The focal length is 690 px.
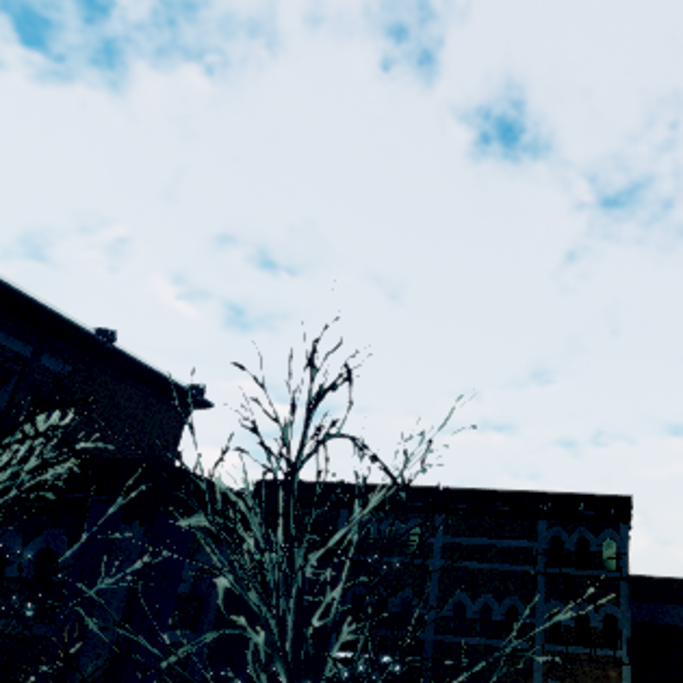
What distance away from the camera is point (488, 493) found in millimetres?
27641

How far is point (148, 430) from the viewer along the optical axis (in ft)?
81.3

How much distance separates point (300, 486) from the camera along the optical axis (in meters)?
30.7

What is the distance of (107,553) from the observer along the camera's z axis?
12.8 metres

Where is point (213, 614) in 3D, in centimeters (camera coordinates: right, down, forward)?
(-237, 541, 1550)

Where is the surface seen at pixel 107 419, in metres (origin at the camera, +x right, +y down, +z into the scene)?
(-6.71, 2.20, 22.99)

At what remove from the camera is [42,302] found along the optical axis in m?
19.6

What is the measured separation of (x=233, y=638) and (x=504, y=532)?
14521mm

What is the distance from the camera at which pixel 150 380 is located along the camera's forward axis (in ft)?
79.3

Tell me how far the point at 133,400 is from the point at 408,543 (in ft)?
38.8

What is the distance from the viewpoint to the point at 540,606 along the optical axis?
25353 mm

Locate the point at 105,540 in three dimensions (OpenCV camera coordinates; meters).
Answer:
(-3.66, 3.16, 12.73)

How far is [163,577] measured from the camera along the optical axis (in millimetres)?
12765

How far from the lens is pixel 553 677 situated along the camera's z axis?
24.6m
